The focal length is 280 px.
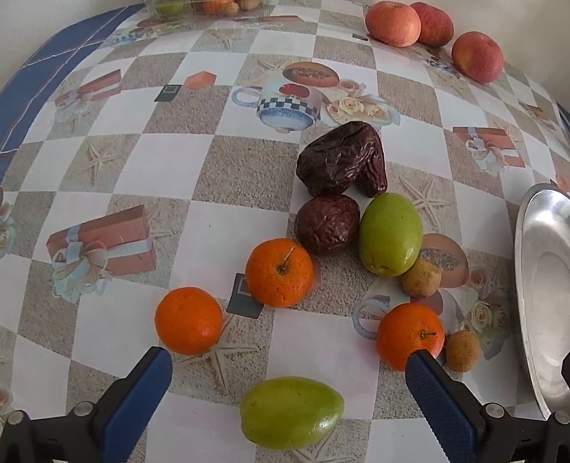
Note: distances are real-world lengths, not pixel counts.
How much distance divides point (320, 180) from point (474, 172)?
0.158 metres

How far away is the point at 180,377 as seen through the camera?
0.134 metres

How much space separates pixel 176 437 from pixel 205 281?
9.5 centimetres

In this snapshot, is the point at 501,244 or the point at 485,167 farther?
the point at 485,167

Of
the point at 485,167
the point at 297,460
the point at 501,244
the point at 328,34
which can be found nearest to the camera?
the point at 297,460

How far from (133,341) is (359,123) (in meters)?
0.185

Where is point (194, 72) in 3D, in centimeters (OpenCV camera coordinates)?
(-8.5, -15.5, 23.0)

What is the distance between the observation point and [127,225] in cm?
16.7

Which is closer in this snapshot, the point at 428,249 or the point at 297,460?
the point at 297,460

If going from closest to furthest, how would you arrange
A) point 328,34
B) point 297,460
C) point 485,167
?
point 297,460, point 485,167, point 328,34

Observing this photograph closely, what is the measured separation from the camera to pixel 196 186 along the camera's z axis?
181mm

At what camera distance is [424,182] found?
0.197 metres

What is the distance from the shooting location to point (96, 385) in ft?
0.408

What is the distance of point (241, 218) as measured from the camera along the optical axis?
0.174 meters

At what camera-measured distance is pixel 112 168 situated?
18.5 cm

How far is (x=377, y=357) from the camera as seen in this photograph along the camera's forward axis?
0.143 m

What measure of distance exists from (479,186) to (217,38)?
0.306 m

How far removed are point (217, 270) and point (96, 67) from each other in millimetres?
310

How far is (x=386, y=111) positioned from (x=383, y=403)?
0.226 meters

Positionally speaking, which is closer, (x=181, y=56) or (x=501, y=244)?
(x=501, y=244)

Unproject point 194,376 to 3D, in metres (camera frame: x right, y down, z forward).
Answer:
(-0.051, 0.079, 0.134)

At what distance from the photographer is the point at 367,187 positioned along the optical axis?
17.6 centimetres

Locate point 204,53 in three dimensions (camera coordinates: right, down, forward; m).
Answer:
(-0.083, -0.190, 0.244)
